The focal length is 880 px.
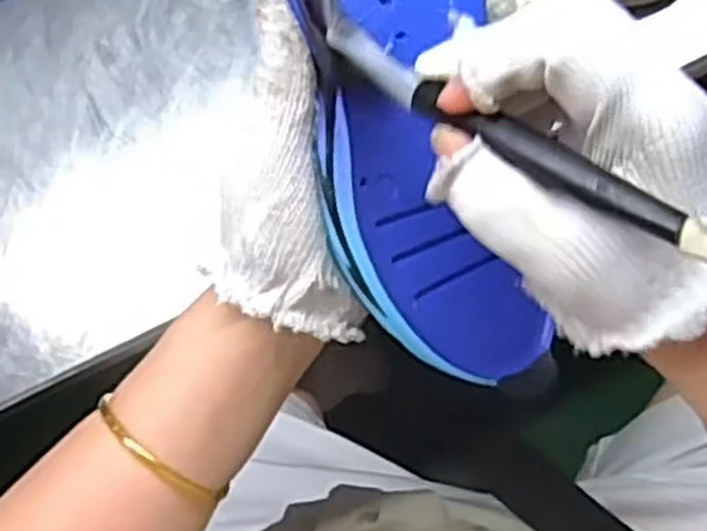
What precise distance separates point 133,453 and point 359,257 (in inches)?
4.34

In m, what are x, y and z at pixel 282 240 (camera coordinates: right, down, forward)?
(-0.025, -0.010, 0.326)

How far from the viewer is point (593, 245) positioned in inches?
10.04

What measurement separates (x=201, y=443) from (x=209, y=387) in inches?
0.85

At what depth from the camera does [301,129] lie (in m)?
0.32

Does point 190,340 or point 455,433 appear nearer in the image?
point 190,340

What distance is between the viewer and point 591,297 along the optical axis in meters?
0.26

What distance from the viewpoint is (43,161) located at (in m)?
0.56

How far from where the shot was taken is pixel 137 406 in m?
0.35

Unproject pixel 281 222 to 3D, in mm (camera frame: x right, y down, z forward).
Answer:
(-25, -16, 324)

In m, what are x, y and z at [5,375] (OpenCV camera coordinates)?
(-0.200, 0.061, 0.546)

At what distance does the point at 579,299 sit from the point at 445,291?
0.10 meters

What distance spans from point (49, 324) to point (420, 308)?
0.934ft

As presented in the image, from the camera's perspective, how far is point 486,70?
25.4 centimetres

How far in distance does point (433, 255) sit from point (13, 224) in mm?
310

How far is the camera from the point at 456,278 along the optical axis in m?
0.36

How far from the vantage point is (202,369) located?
13.57 inches

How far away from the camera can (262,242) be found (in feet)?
1.06

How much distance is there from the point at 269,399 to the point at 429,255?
0.08 metres
